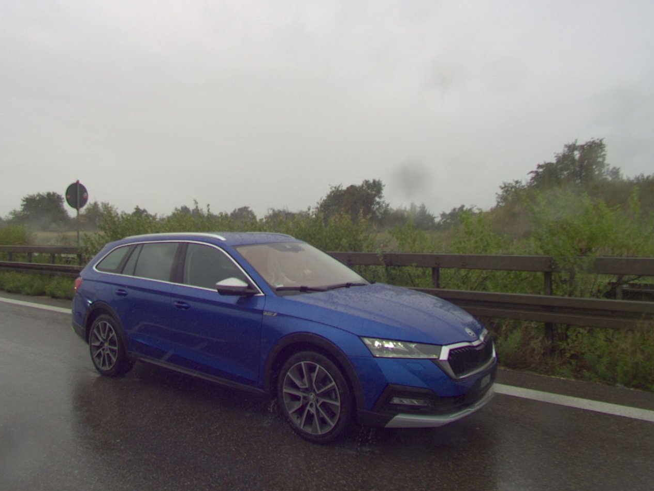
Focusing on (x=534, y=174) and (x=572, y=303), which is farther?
(x=534, y=174)

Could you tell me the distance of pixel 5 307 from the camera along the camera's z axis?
10.4m

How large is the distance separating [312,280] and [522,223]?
3113cm

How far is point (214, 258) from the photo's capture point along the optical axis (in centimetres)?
450

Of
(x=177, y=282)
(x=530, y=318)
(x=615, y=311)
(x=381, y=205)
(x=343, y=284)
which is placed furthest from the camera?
(x=381, y=205)

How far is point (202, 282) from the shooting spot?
421cm

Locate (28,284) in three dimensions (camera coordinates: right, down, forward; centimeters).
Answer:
(-771, 100, 1248)

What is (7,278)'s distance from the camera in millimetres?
13299

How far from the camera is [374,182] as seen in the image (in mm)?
80623

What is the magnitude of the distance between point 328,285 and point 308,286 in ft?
1.14

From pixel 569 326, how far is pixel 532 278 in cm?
80

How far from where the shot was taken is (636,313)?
579 centimetres

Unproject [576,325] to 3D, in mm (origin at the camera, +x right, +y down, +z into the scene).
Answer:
(2700, 848, 6188)

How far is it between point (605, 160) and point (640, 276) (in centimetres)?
6872

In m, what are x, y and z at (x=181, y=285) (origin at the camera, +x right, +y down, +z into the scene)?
(-1.47, 0.40, 5.06)

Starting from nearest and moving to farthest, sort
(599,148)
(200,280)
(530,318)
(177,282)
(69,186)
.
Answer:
(200,280) < (177,282) < (530,318) < (69,186) < (599,148)

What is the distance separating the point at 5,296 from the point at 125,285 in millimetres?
10183

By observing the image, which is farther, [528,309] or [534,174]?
[534,174]

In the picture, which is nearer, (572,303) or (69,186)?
(572,303)

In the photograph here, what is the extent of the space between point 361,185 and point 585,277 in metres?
74.1

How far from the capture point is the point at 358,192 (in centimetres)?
7903

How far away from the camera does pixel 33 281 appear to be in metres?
12.7

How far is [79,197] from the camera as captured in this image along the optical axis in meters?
14.2
